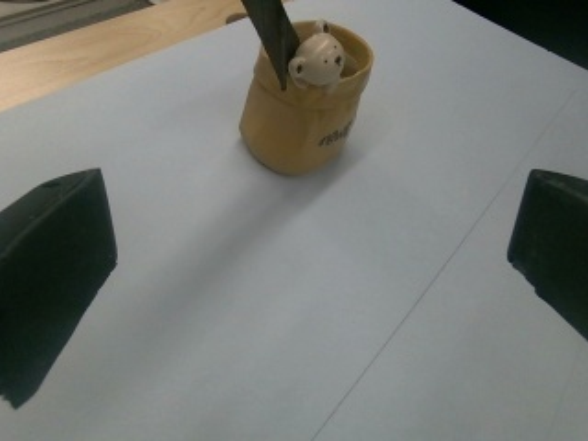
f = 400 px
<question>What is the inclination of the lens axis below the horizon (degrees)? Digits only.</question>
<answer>53</answer>
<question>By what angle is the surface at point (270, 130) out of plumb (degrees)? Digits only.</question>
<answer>9</answer>
